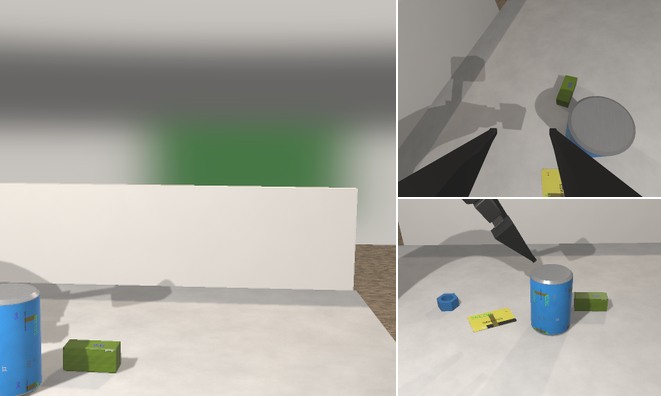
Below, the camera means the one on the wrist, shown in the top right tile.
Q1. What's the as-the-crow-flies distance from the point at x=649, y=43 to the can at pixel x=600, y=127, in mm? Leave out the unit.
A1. 310

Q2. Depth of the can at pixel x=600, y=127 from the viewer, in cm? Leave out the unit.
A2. 14.6

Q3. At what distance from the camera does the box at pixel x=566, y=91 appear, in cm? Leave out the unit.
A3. 26.3

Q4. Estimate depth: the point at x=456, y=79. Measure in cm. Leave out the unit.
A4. 40.2

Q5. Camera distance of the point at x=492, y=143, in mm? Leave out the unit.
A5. 280

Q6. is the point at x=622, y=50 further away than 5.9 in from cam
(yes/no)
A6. yes

